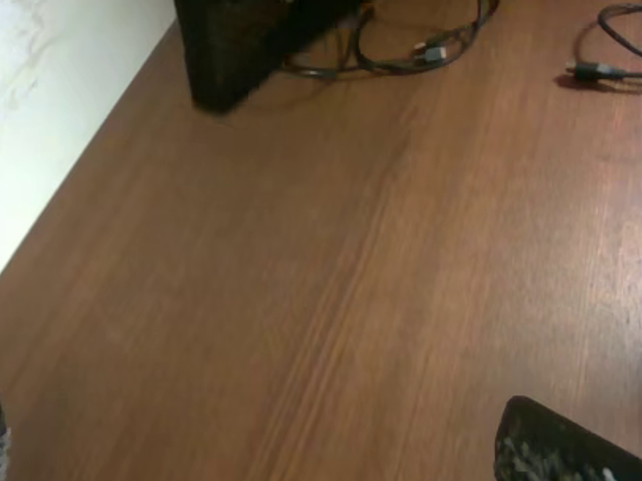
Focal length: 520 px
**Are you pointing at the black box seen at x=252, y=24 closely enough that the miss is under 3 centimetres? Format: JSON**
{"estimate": false}

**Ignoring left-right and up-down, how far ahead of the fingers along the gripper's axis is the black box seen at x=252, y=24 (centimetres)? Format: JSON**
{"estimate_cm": 11}

